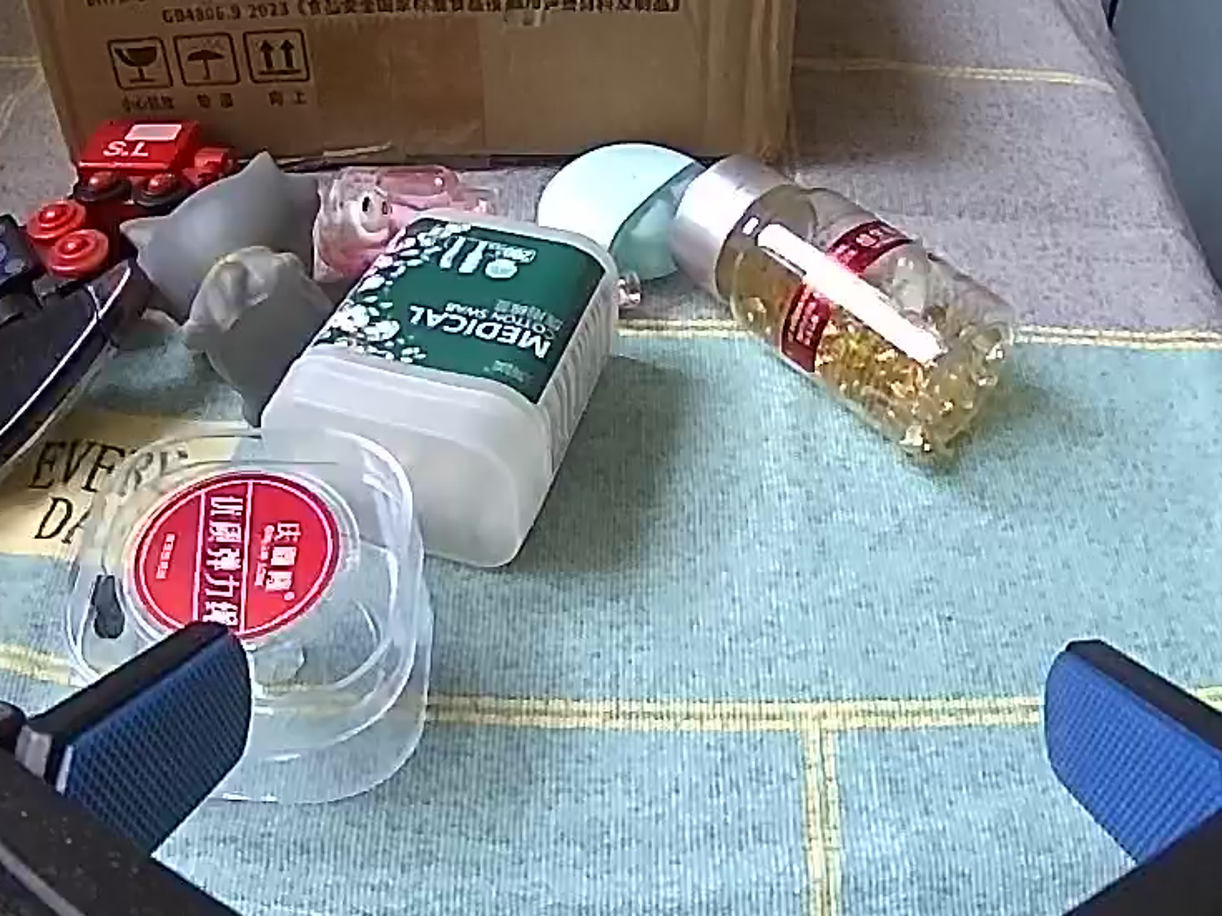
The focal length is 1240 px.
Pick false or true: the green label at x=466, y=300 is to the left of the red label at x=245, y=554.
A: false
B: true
A
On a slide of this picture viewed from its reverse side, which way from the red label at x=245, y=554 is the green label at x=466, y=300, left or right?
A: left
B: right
A
